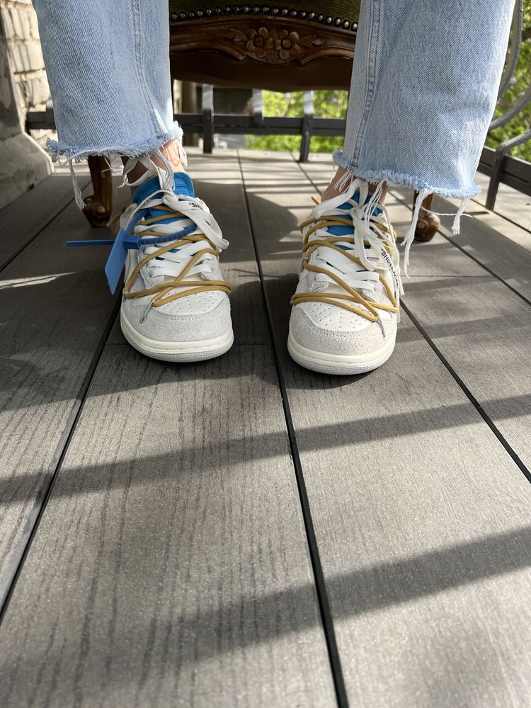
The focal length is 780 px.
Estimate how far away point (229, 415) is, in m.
0.712
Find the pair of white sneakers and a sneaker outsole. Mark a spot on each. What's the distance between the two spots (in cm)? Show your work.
Pair of white sneakers: at (201, 292), depth ~ 81.0 cm
Sneaker outsole: at (176, 347), depth ~ 77.1 cm
Gap in the image plane ~ 6.2 cm
Depth gap = 81.0 - 77.1 = 3.9 cm
Total distance = sqrt(gap in the image plane**2 + depth gap**2) = sqrt(6.2**2 + 3.9**2) = 7.3 cm
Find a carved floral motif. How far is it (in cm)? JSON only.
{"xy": [272, 43], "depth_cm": 117.1}
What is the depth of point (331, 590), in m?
0.562
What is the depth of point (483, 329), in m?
0.887
